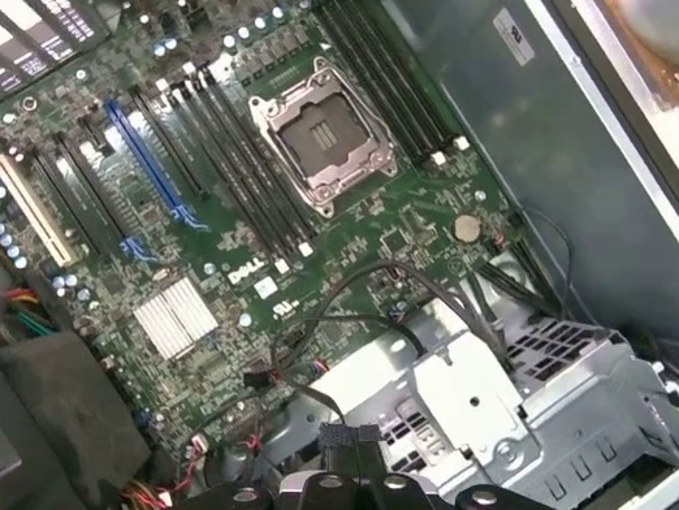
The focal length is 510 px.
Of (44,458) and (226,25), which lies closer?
(44,458)

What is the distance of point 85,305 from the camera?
1.155ft

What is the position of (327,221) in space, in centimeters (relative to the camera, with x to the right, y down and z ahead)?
(-0.9, -2.4, 37.2)

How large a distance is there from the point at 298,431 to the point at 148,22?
316mm

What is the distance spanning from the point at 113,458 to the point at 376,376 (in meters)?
0.186

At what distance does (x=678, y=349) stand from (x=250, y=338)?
27.1 cm

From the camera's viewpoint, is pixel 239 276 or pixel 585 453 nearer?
pixel 585 453

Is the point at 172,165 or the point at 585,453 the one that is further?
the point at 172,165

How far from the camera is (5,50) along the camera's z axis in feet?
1.023

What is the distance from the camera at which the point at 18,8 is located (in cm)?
28.8

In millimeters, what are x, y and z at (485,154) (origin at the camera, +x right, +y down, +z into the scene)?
(108, -74, 380)

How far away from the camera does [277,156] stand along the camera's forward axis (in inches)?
14.48

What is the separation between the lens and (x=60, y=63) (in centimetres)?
35.4

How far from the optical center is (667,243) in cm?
25.1

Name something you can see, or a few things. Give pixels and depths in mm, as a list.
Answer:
- motherboard [208, 260]: 362 mm
- bare CPU socket [324, 135]: 373 mm
- drive cage [496, 402]: 299 mm

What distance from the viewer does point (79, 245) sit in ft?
1.156

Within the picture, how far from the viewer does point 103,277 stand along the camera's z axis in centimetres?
35.4

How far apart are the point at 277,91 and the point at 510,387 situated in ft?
0.830
